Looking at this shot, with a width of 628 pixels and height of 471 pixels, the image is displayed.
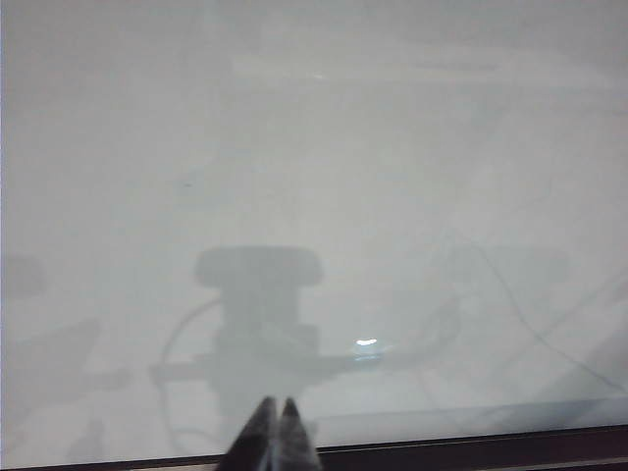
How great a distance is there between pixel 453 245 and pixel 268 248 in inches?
5.03

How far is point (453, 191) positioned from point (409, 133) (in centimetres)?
5.0

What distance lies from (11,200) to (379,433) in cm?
30.0

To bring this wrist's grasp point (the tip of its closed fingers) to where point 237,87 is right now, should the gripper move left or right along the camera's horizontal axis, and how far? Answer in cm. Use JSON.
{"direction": "left", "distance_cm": 4.1}

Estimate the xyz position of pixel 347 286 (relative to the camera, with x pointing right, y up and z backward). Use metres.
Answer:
(0.018, -0.034, -0.305)

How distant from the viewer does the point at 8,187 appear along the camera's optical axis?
11.08 inches

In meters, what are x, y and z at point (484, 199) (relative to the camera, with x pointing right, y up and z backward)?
(0.110, 0.025, -0.303)

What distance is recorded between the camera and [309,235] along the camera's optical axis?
0.30 meters

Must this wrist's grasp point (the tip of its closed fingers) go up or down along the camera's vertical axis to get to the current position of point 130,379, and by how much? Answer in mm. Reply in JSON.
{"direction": "down", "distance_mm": 60}

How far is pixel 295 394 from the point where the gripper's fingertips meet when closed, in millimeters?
244

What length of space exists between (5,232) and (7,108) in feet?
0.26

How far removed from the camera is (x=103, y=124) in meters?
0.28

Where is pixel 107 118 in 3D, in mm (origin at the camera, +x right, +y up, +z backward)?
(-132, 73, -275)

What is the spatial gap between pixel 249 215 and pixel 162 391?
13.8cm

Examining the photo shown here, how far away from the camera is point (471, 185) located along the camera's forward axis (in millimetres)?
300

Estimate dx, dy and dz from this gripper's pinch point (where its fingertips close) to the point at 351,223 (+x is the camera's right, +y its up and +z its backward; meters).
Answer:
(0.029, 0.047, -0.202)

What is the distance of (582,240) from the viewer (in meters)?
0.32

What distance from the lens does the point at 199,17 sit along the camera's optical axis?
258mm

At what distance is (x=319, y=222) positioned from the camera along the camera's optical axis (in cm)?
29.5

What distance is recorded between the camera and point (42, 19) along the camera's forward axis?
10.15 inches

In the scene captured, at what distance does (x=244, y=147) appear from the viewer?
279mm

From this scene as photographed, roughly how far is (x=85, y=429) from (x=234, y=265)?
6.05 inches
